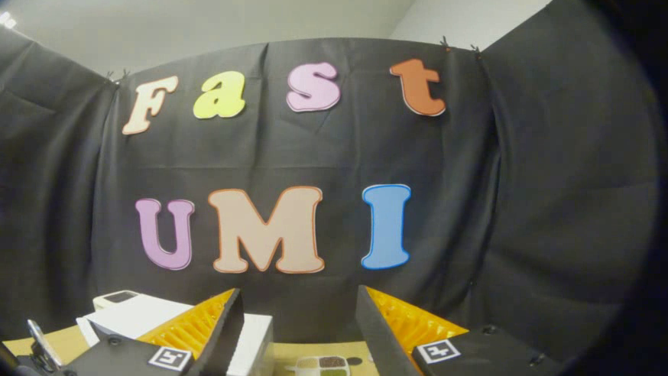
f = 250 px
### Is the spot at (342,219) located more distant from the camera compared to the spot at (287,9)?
No

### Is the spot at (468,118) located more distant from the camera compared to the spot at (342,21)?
No

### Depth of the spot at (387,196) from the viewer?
763mm

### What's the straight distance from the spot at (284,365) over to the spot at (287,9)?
2345mm

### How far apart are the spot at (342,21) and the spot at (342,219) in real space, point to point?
1879mm

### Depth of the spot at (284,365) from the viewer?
552mm

